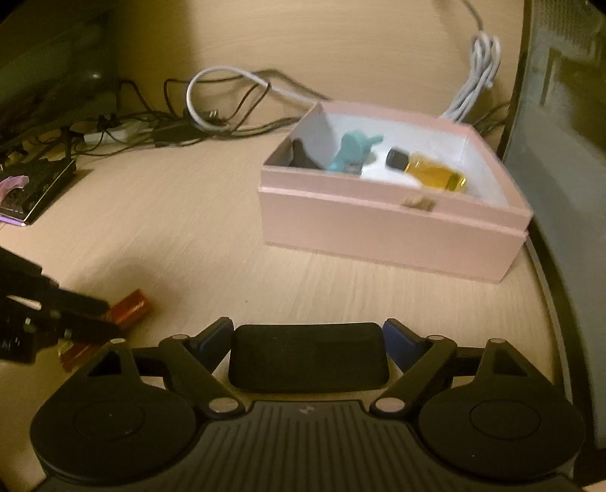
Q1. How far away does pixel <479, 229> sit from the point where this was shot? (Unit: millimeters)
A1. 164 millimeters

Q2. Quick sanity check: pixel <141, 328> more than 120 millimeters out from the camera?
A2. yes

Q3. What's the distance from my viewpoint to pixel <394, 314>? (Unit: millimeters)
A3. 176 millimeters

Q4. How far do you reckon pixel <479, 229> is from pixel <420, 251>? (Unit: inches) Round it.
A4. 2 inches

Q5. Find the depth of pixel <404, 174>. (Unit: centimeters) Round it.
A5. 23 centimeters

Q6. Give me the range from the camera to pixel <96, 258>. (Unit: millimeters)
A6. 214 millimeters

